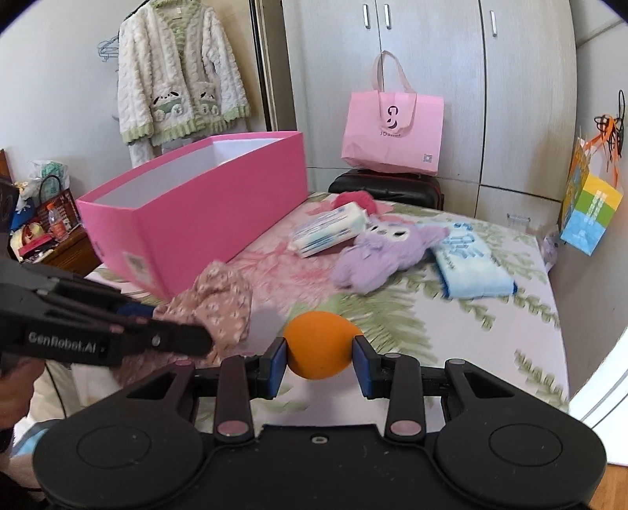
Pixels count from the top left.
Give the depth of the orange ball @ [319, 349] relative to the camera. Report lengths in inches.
Close to 5.2 inches.
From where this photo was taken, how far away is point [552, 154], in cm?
That's 68.4 centimeters.
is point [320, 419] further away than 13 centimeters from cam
yes
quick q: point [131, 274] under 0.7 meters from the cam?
yes
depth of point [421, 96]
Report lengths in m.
0.731 meters, roughly.
